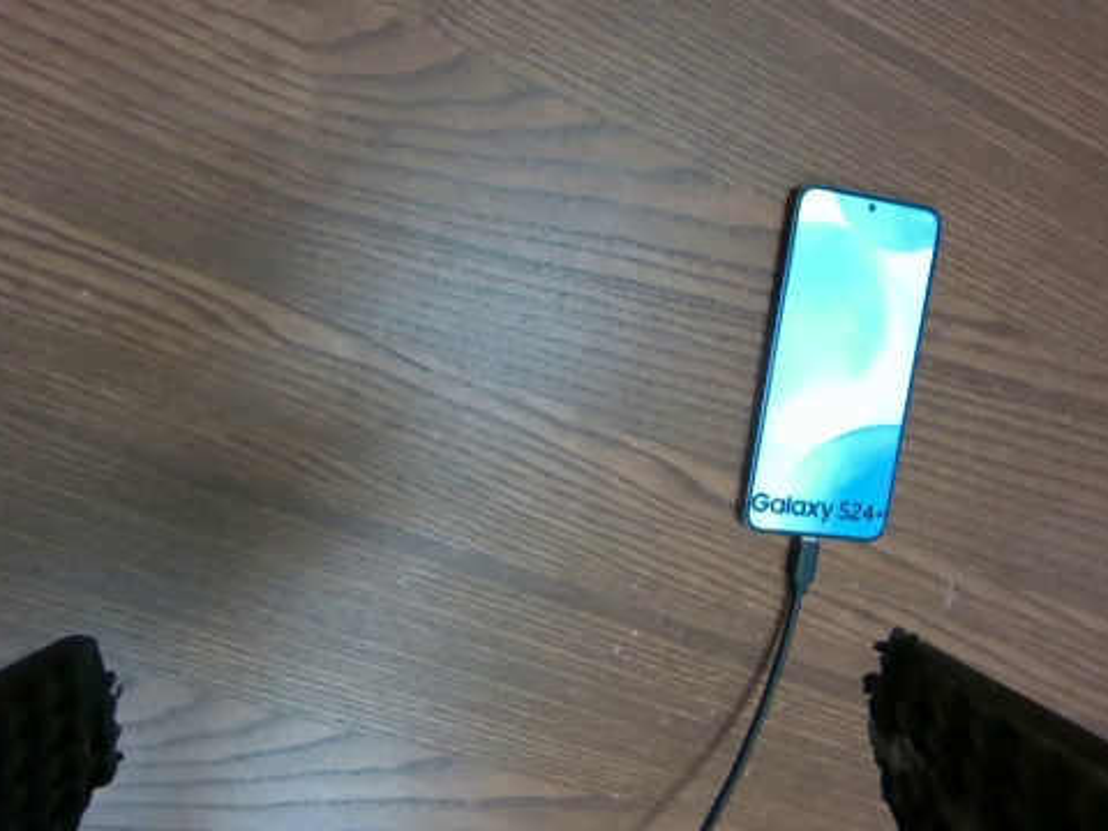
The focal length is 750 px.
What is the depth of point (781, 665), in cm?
35.5
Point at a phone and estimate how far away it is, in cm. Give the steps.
Location: (864, 238)
Edges: (815, 534), (869, 197)
Size in pixels = sqrt((869 - 815)^2 + (534 - 197)^2) = 341 px
Physical size: about 15.5 cm
Distance from the camera = focal length * physical size / size in pixels = 750 * 15.5 / 341 = 34.1 cm
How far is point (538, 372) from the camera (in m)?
0.322
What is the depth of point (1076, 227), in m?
0.369
